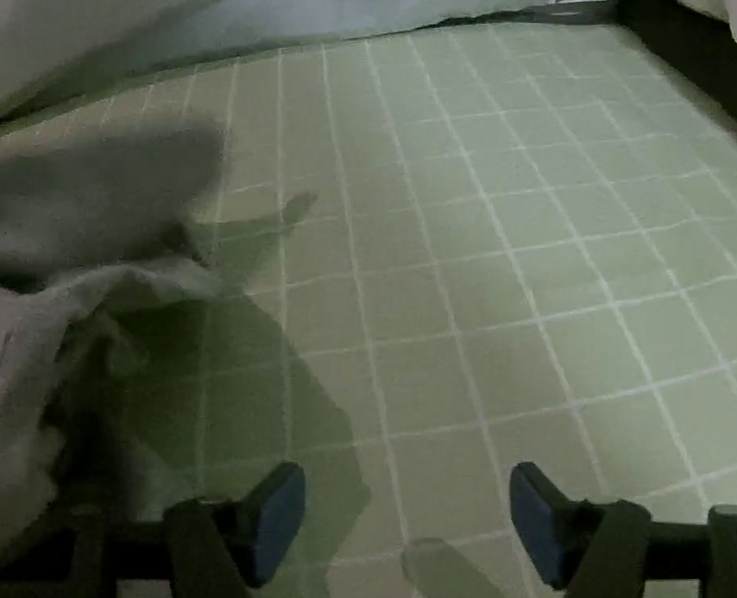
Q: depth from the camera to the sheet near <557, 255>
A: 28.5 cm
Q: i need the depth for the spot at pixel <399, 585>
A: 18.2 cm
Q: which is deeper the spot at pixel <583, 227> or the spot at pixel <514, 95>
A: The spot at pixel <514, 95>
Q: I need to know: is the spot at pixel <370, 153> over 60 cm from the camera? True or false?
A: False
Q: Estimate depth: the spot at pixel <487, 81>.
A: 42.4 cm
